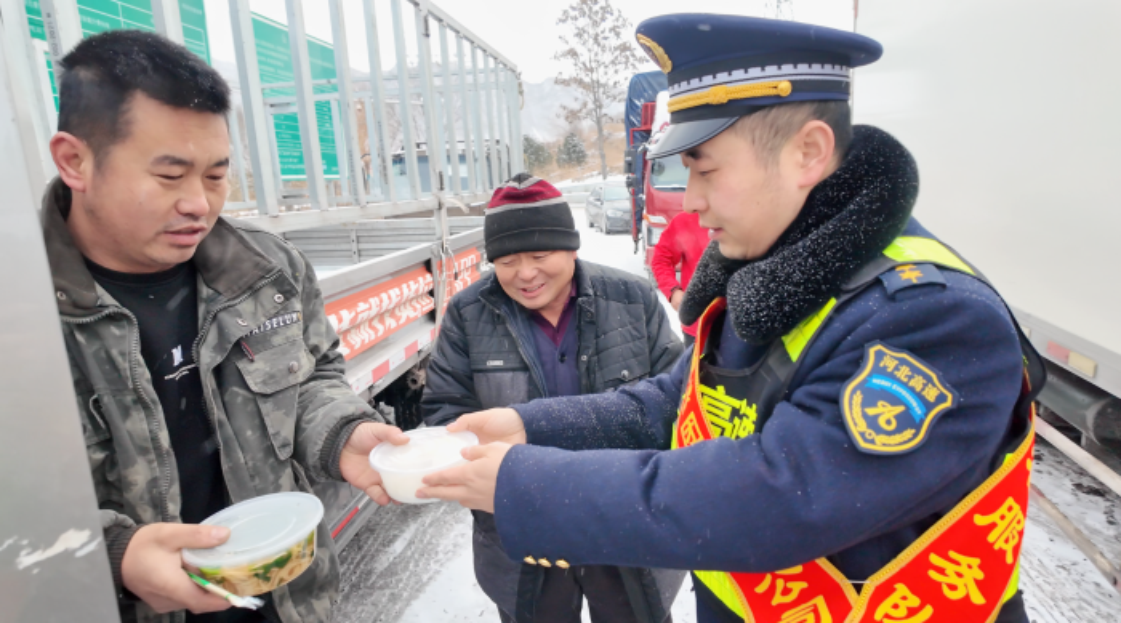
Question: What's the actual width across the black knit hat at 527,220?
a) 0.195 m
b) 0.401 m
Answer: a

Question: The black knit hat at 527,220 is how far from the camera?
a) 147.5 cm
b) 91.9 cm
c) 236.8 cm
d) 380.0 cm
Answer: a

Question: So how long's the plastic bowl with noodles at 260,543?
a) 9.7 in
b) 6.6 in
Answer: b

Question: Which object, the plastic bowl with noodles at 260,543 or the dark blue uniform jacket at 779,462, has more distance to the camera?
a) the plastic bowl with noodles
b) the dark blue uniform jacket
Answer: a

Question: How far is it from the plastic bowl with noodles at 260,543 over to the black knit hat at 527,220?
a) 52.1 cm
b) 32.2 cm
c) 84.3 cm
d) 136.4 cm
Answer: c

